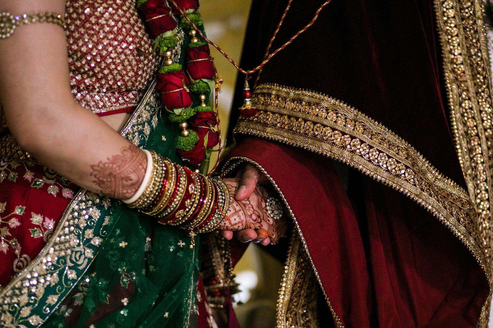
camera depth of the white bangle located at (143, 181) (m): 0.677
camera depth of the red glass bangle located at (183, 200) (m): 0.710
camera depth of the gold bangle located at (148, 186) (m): 0.679
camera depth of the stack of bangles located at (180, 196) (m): 0.706
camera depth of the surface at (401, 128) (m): 0.802
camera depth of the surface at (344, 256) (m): 0.838
